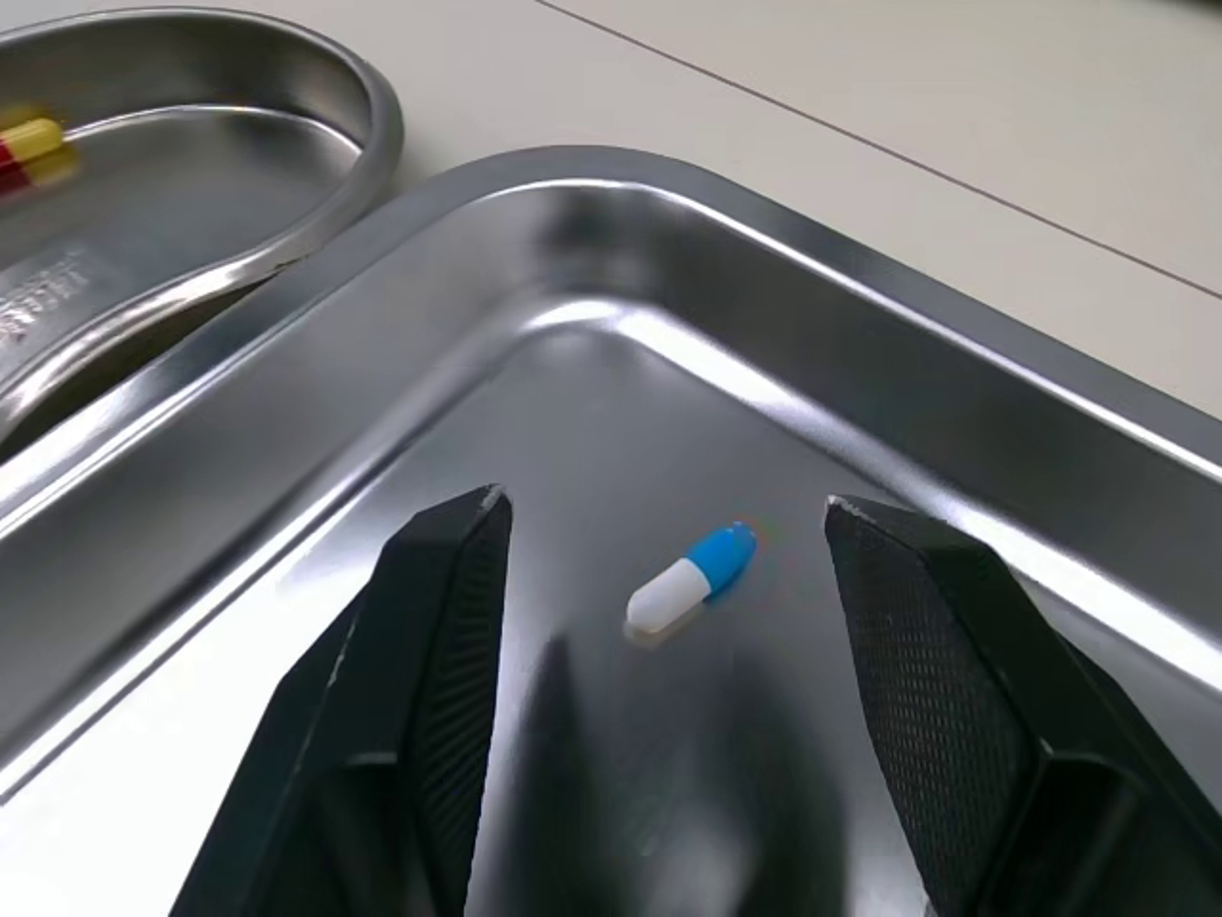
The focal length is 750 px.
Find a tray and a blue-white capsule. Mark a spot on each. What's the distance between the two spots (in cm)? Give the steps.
Tray: at (604, 333), depth: about 15.7 cm
Blue-white capsule: at (718, 558), depth: about 12.7 cm
Gap across the image: about 4.8 cm
Depth gap = 15.7 - 12.7 = 3.0 cm
Distance = sqrt(gap across the image^2 + depth gap^2) = sqrt(4.8^2 + 3.0^2) = 5.7 cm
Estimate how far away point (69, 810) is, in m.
0.106
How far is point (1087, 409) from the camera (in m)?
0.120
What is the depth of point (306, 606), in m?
0.124
